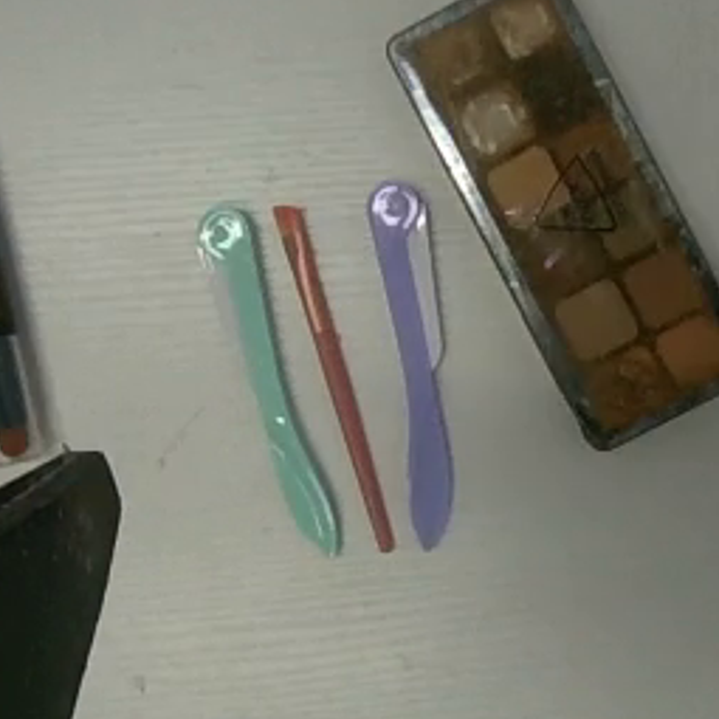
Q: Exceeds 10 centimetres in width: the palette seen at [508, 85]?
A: No.
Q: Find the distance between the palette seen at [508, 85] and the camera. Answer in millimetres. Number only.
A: 307
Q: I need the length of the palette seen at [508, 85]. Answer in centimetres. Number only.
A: 12.9
